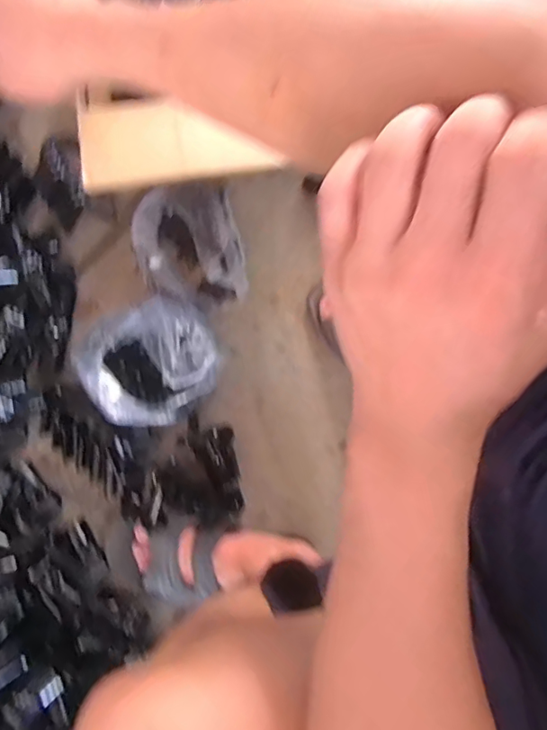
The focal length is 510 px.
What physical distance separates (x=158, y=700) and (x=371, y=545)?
13.5 centimetres

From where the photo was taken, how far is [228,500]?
0.720 meters

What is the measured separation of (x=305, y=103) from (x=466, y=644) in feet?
0.867

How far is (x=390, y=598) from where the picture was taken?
24.5 cm

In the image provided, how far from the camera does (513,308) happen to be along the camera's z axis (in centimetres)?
19.0

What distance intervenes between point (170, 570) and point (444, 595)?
51.8 centimetres

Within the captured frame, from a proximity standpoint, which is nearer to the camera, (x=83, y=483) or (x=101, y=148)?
(x=101, y=148)

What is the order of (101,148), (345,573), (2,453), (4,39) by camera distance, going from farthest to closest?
1. (2,453)
2. (101,148)
3. (4,39)
4. (345,573)

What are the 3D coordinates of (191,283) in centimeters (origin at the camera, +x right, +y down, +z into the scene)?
(-12.4, -12.1, 74.7)

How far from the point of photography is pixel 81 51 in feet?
0.991

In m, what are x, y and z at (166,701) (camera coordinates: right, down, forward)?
(-0.055, 0.170, 0.263)

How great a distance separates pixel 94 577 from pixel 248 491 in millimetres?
239

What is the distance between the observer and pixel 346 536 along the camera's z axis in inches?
10.09

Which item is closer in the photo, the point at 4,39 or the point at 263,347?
the point at 4,39

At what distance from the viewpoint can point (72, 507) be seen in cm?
70.1

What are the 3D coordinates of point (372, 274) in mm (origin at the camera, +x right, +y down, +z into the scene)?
(39, -37, 209)

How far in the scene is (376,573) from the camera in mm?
247

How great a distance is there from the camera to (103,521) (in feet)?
2.323

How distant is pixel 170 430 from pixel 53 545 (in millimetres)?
217

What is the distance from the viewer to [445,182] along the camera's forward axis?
7.49 inches

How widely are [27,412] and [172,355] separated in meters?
0.223

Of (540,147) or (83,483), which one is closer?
(540,147)

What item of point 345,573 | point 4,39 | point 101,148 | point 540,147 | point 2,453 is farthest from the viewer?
point 2,453
